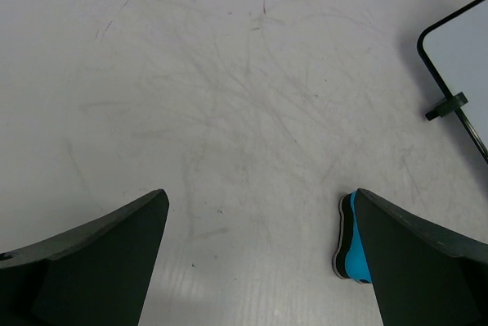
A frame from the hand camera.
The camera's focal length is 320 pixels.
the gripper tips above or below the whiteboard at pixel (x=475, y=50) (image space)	Below
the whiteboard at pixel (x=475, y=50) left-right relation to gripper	Right
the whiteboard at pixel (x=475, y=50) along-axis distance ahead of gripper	222mm
